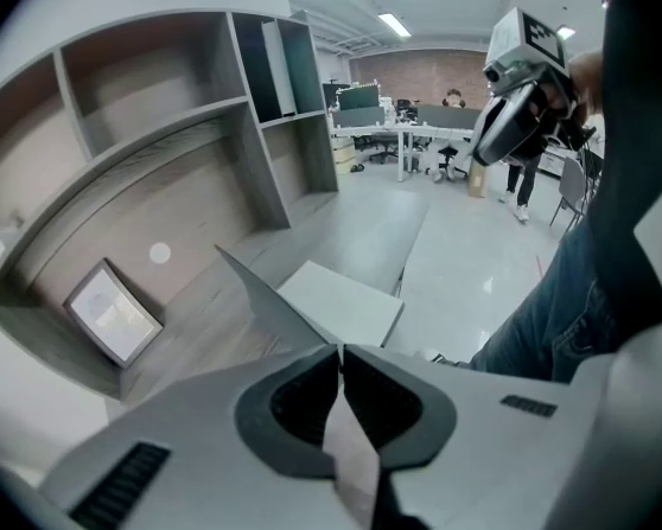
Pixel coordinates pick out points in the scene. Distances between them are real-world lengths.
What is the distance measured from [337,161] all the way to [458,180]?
1.94 m

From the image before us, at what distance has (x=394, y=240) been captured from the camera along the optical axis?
39.1 cm

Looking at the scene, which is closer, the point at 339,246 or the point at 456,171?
the point at 339,246

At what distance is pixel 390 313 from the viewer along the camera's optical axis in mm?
265

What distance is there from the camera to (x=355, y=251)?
1.268 feet

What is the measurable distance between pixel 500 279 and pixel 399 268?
1.27 metres

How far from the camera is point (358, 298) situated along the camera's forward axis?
295 millimetres

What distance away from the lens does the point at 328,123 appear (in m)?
0.47

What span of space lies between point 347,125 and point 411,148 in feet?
3.37

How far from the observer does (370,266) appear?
1.148 ft

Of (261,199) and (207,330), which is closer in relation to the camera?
(207,330)

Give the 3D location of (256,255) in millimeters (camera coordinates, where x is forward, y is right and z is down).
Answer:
(440, -190, -24)

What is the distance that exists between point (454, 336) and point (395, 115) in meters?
2.65

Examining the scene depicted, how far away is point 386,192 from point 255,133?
436 millimetres

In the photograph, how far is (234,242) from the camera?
0.50 metres

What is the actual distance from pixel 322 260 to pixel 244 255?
21.8 cm

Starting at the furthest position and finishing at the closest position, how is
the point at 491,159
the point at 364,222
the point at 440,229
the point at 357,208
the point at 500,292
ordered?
the point at 440,229 > the point at 500,292 > the point at 357,208 > the point at 364,222 > the point at 491,159

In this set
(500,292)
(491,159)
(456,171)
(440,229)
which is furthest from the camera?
(456,171)

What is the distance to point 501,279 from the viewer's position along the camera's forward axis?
98.4cm

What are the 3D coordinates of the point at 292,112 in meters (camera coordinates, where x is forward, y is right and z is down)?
(0.351, -0.098, -0.375)

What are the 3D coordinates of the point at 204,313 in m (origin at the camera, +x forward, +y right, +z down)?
(0.335, -0.271, 0.106)

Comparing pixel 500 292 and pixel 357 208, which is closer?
pixel 357 208

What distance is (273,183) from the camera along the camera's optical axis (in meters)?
0.41
